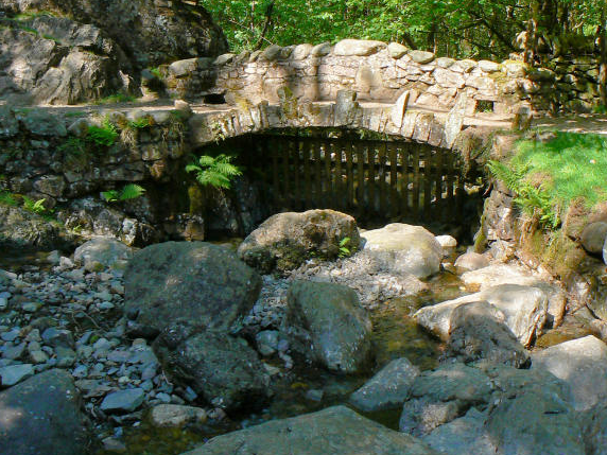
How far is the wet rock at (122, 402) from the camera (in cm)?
427.0
